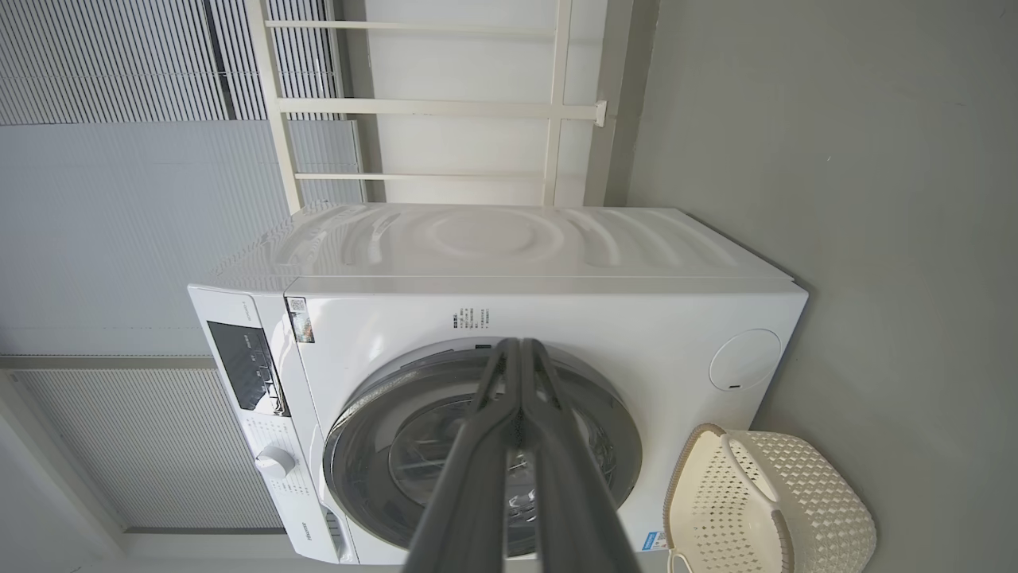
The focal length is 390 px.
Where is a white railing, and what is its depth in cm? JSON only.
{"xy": [281, 106], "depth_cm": 95.9}
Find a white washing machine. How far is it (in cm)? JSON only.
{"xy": [359, 311], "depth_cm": 46.4}
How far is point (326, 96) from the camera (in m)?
1.051
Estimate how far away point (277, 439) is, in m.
0.573
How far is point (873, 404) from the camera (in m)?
0.422
